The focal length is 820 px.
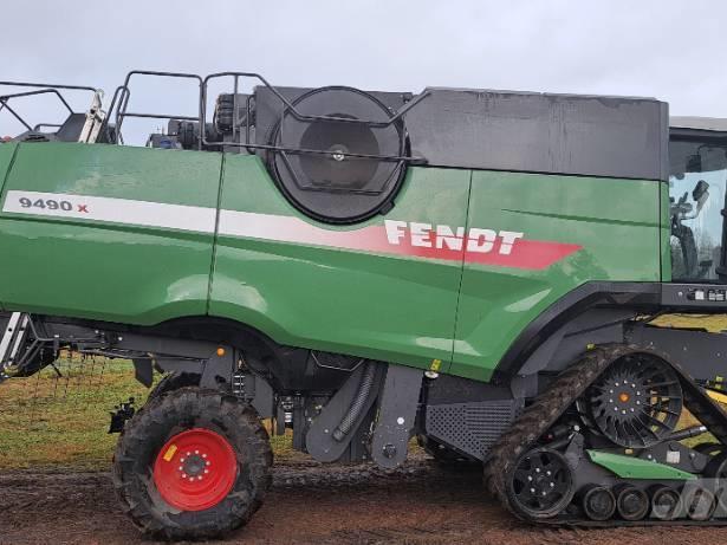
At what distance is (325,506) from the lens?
23.8 feet

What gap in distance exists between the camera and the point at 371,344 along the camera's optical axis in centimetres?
638

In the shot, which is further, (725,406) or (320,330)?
(725,406)

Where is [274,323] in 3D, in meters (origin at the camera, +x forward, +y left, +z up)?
(6.21, 0.67, -0.38)

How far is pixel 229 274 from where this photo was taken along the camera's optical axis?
6163 mm

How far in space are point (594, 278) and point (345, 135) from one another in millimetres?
2307

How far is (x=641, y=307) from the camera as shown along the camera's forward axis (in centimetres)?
697

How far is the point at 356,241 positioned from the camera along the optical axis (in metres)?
6.34

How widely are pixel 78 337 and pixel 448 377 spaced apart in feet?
9.78

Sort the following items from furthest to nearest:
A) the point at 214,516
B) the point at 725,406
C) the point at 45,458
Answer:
the point at 45,458, the point at 725,406, the point at 214,516

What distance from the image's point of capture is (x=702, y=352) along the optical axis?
7.52 meters

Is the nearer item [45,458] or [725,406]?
[725,406]

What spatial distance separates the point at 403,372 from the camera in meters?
6.55

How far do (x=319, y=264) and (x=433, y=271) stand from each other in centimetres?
89

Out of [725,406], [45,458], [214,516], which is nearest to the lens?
[214,516]

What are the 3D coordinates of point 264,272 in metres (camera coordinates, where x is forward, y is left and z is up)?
(6.22, 0.75, 0.00)

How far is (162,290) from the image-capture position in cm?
612

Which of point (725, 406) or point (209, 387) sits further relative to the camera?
point (725, 406)

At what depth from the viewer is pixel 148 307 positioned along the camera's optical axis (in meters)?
6.12

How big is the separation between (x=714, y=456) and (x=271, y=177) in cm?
443

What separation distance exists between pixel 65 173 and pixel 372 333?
262cm

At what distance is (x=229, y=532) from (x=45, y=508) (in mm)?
1851

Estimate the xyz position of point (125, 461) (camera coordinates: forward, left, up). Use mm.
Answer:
(6008, 1737, -1381)
